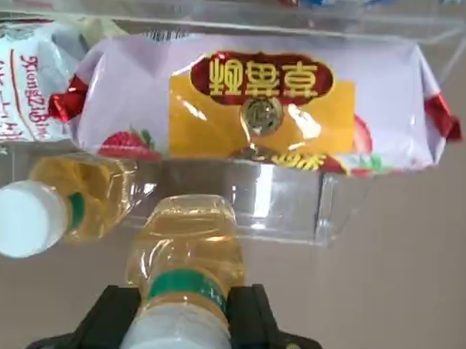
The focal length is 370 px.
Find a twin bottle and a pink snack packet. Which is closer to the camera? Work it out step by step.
Twin bottle: pixel (56, 212), depth ≈ 19.8 cm
Pink snack packet: pixel (262, 108), depth ≈ 15.9 cm
Comparison: 15.9 < 19.8
Closer: pink snack packet
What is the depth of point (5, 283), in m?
0.374
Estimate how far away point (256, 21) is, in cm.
17.3
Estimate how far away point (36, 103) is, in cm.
17.0
